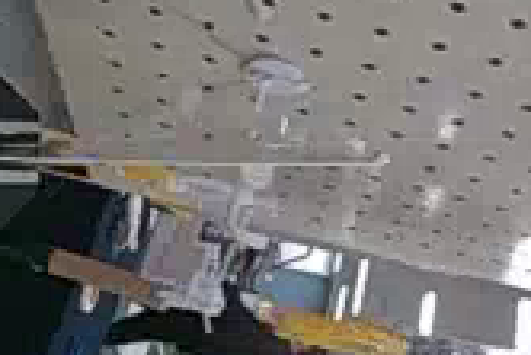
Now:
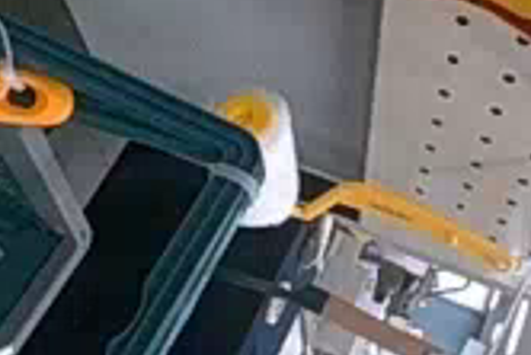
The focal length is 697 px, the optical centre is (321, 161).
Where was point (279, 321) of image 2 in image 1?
[96, 307]
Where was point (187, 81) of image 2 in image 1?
out of view
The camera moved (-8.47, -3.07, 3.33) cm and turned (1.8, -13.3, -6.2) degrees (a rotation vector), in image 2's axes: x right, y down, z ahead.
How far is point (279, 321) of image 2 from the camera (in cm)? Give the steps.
Match in image 1: (96, 307)
Lens distortion: small
Without the rotation = (96, 307) rotated by (-1.8, 13.3, 6.2) degrees = (249, 307)
Shift in x = 249 − 279 = -30 px
Pixels from centre = 249 − 321 = -72 px
Depth = (focal length × move right − pixels from centre × move ahead) ÷ shift = (697 × (-8.47) − (-72) × 3.33) ÷ (-30) = (-5903.59 − (-239.76)) ÷ (-30) = -5663.83 ÷ (-30) = 188.8 cm
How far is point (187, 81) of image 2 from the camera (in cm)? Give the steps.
Match in image 1: out of view, so can't triangulate
Depth by eye ≈ 55.0 cm
